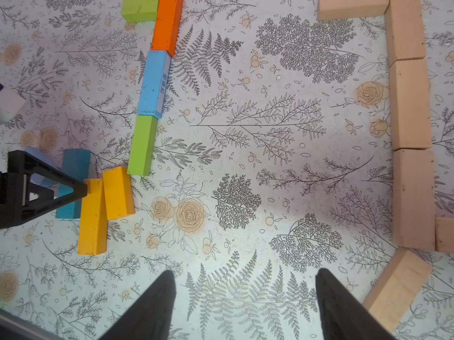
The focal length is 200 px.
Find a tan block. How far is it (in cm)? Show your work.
Pixel: (410, 102)
Opposite edges: (407, 60), (412, 148)
Size in pixels = √((412 - 407)² + (148 - 60)²) = 88 px
True size ≈ 8.9 cm
Depth = focal length × true size / size in pixels = 200 × 8.9 / 88 = 20.2 cm
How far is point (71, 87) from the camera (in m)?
0.309
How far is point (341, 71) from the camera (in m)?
0.235
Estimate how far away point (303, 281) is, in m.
0.212
